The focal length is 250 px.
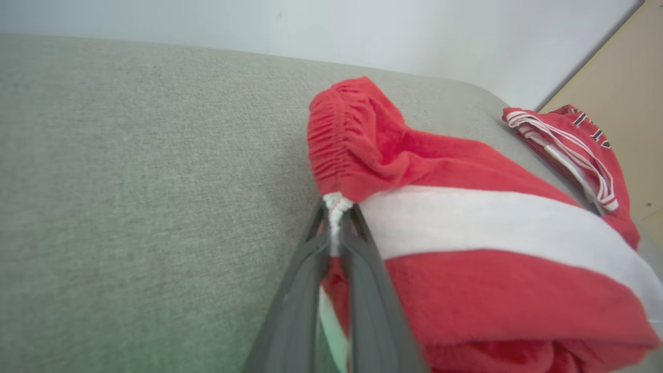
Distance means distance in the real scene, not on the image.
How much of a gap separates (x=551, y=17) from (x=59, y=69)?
96.9cm

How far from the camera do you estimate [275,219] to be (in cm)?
11.4

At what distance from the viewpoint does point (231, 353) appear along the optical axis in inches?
3.15

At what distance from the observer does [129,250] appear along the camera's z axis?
87 millimetres

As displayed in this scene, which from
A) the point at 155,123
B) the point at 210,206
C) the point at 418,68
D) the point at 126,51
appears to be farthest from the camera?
the point at 418,68

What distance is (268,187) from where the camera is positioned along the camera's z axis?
0.124 m

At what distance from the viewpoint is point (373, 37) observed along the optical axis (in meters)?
0.487

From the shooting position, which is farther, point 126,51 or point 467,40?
point 467,40

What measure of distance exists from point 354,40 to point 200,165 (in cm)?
44.8

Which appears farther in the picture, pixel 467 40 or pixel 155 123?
pixel 467 40

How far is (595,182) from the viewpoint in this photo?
0.778ft

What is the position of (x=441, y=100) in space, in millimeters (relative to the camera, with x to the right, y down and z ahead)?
(137, -99, 315)

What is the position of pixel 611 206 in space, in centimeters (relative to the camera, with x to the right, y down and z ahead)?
(25.6, 2.4, 21.7)

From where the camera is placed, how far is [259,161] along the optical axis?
134 millimetres

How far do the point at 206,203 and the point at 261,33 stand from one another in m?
0.369

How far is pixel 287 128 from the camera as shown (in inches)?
6.41

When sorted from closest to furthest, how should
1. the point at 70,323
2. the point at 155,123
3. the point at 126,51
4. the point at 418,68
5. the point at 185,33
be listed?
the point at 70,323 < the point at 155,123 < the point at 126,51 < the point at 185,33 < the point at 418,68

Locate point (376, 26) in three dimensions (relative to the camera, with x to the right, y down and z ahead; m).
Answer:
(0.086, -0.289, 0.471)

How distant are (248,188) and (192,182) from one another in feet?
0.079

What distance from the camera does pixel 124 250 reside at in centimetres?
8.6

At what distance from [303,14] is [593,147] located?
42.3 cm

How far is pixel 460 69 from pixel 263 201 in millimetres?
729

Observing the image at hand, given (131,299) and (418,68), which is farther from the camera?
(418,68)
